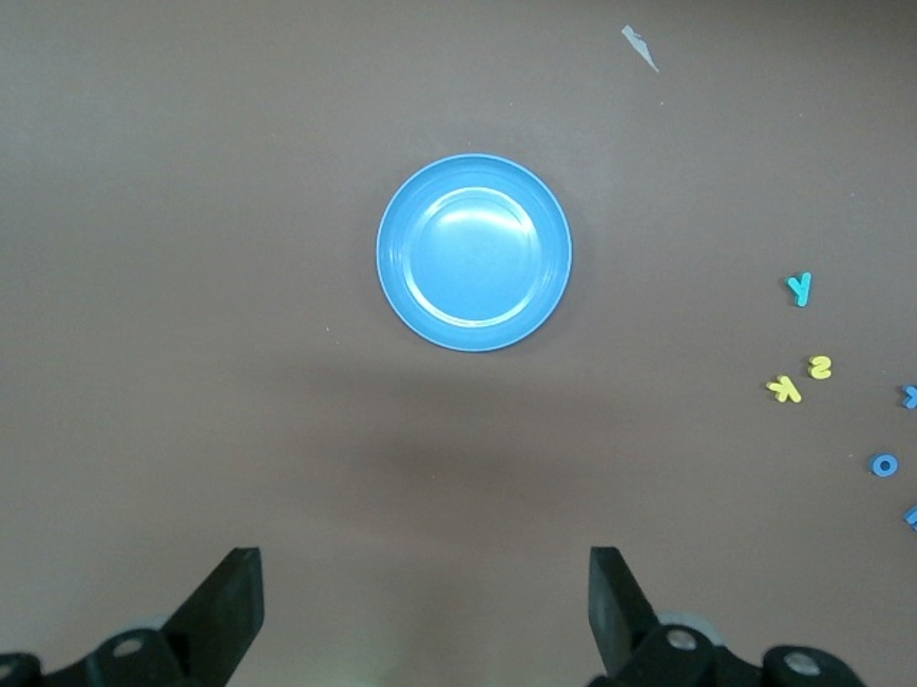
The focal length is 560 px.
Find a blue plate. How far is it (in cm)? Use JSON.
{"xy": [473, 249], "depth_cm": 57.2}
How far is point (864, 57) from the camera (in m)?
0.532
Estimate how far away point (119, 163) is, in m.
0.581
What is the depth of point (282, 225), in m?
0.584
